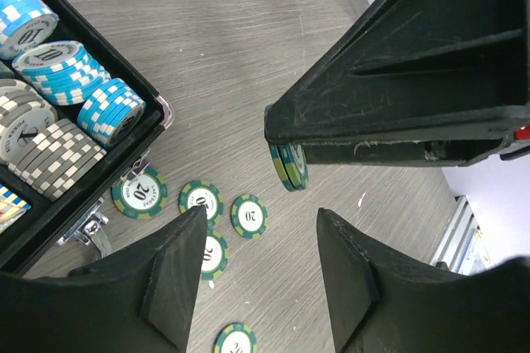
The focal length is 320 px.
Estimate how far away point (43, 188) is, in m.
0.17
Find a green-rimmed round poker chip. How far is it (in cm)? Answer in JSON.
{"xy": [241, 337], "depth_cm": 25.3}
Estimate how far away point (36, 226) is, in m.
0.15
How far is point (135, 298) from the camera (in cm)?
6.5
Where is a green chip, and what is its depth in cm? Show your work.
Location: (139, 195)
Endpoints: (119, 209), (164, 183)
Size in pixels = sqrt((164 - 119)**2 + (209 - 183)**2) = 52 px
True size ~ 3.7 cm
Distance = focal length * true size / size in pixels = 320 * 3.7 / 52 = 22.8 cm
